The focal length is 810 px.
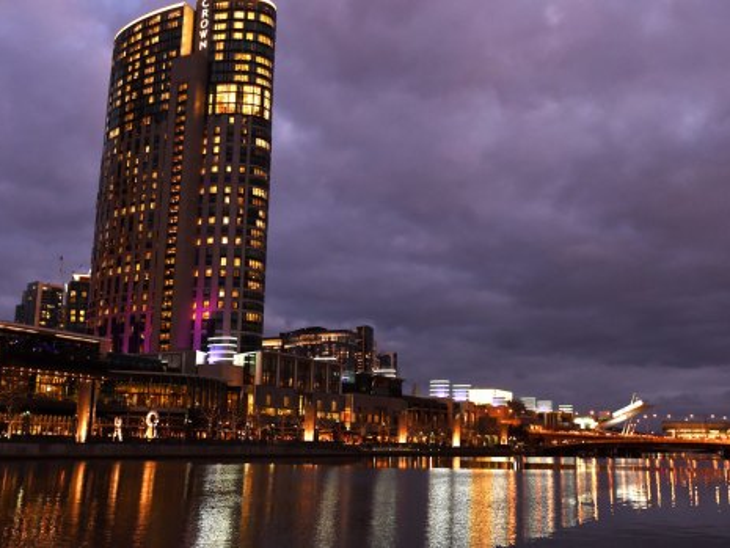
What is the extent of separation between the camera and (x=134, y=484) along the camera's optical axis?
5977 centimetres

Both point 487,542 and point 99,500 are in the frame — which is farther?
point 99,500

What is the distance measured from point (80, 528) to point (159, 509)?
9073 mm

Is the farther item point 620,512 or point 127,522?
point 620,512

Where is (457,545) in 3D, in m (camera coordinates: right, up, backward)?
(3.38, -9.93, -29.54)

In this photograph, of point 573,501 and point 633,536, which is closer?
point 633,536

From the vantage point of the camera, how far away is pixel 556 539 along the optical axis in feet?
105

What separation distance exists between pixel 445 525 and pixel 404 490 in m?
26.3

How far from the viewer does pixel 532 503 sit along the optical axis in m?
51.0

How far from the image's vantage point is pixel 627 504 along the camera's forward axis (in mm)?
51643

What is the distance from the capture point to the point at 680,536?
3431cm

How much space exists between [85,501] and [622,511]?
1176 inches

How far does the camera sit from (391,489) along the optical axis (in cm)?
6395

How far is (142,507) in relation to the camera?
41045mm

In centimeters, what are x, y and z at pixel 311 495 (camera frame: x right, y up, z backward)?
(-348, -1459, -5369)

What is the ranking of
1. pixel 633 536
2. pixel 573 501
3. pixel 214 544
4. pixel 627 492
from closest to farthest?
pixel 214 544, pixel 633 536, pixel 573 501, pixel 627 492

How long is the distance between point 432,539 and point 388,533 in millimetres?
2576

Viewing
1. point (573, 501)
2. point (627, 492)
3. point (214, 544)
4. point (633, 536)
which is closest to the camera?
point (214, 544)

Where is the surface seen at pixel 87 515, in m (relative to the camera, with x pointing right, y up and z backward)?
(-12.24, -10.70, -36.50)

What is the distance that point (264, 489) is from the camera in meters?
59.1

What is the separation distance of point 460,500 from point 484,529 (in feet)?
60.7

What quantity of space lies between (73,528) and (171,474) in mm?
44918

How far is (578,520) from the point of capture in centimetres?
4028
